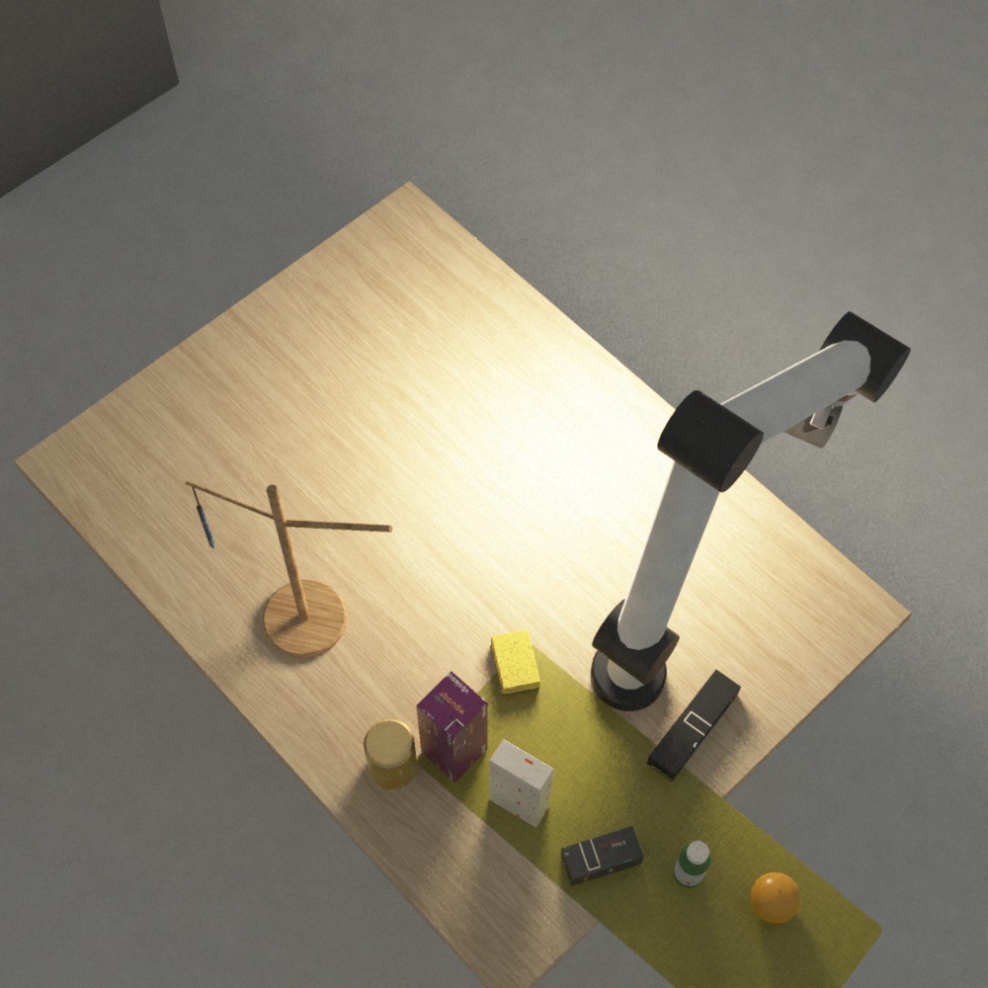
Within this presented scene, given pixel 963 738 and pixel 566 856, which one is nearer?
pixel 566 856

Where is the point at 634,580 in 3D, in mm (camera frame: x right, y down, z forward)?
(195, 120, 2099)

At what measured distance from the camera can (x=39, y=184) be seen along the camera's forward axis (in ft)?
11.909

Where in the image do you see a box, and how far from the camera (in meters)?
(452,726), 2.113 meters

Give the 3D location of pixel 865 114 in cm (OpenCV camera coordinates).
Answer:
(92.1, -94.1, 375.5)

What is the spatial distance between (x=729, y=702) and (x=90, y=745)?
1.329 meters

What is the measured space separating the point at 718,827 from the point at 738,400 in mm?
717

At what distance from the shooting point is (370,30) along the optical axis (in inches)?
152.67

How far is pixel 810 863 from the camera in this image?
2.863m

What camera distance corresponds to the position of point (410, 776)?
225.8 centimetres

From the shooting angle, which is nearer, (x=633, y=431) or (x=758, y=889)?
(x=758, y=889)

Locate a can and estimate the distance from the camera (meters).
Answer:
(390, 754), 2.188 meters

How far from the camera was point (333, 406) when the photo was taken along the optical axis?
2598 millimetres

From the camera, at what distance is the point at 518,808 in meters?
2.223

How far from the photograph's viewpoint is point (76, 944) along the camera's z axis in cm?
278.2

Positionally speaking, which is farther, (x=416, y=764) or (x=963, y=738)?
(x=963, y=738)

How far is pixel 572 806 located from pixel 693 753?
0.660 ft

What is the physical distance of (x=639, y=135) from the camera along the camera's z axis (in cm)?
371.6

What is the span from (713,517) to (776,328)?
1068 millimetres
